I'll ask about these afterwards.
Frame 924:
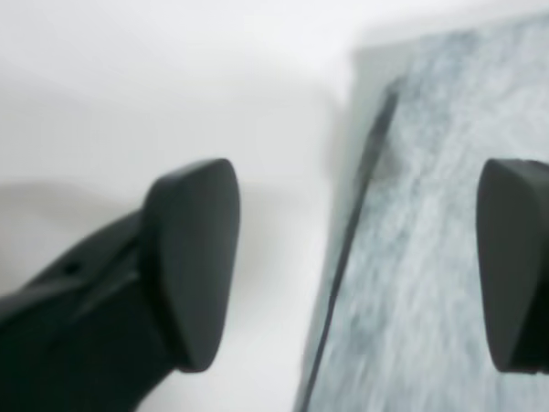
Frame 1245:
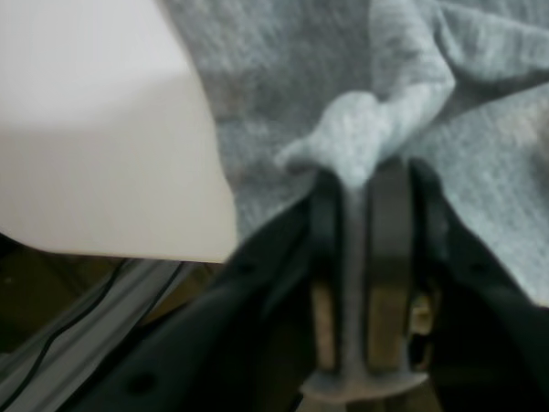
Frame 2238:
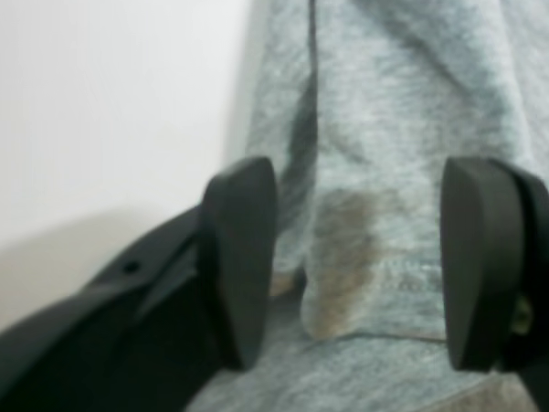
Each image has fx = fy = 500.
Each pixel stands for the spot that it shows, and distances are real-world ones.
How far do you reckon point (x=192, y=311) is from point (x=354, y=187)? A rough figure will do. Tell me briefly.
It comes to 72 millimeters.
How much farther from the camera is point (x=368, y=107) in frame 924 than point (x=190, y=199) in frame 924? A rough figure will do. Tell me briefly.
Something like 56 millimeters.
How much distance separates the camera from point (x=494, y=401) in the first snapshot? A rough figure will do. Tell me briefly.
Approximately 146 millimeters.
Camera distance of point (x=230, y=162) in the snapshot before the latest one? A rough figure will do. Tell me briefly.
It's roughly 192 millimeters from the lens.
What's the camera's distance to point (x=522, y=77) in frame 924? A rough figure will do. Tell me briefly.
That's 145 millimeters.
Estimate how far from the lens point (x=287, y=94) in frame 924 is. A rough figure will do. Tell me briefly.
Somewhere near 156 millimeters.
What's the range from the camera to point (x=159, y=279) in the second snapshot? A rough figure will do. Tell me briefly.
Maybe 567 millimeters.
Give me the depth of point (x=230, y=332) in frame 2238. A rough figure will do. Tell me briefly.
That's 92 millimeters.
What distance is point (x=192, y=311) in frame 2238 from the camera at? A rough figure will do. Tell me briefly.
Estimated at 87 millimeters.
